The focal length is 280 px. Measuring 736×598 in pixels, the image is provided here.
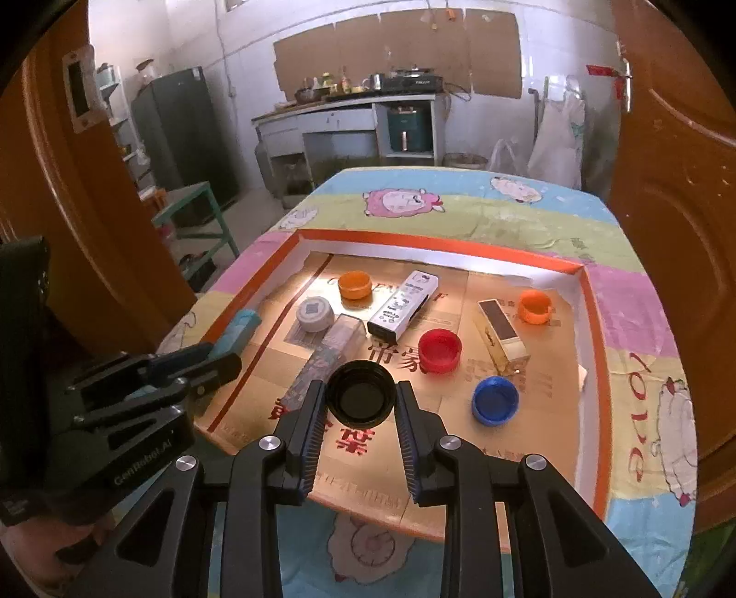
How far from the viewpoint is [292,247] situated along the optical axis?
0.984 ft

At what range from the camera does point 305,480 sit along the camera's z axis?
0.069 metres

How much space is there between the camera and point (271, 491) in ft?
0.206

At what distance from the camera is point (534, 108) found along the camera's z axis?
119.0cm

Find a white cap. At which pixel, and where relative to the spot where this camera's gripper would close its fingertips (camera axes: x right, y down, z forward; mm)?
[315, 313], offset (-39, -38, 98)

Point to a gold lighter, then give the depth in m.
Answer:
(500, 334), 0.178 m

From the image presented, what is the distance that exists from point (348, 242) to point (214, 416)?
0.694 feet

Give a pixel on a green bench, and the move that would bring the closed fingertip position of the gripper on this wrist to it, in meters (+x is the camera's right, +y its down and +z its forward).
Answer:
[220, 217], offset (-0.820, -0.599, 1.292)

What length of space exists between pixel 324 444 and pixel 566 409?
0.548 feet

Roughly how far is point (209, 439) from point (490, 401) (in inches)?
7.01

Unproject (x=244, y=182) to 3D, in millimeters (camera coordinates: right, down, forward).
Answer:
(-1215, -1363, 2523)

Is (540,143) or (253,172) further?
(253,172)

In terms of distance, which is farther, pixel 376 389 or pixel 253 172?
pixel 253 172

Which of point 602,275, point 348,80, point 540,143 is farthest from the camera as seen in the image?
point 348,80

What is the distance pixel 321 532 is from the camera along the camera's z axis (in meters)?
0.128

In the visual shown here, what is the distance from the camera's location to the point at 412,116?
1.301 meters

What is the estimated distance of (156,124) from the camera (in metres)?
1.401

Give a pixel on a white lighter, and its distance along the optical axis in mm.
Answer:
[402, 306], 219 mm

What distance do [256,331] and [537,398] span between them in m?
0.233

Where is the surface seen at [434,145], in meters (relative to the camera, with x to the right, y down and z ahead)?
(0.385, -0.921, 1.308)

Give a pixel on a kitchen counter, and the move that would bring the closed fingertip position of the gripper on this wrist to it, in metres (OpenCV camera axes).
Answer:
[349, 110], offset (-0.076, -1.171, 1.151)

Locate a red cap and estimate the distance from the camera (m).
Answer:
[439, 350], 0.193 m

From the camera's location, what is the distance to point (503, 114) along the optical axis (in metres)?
1.311
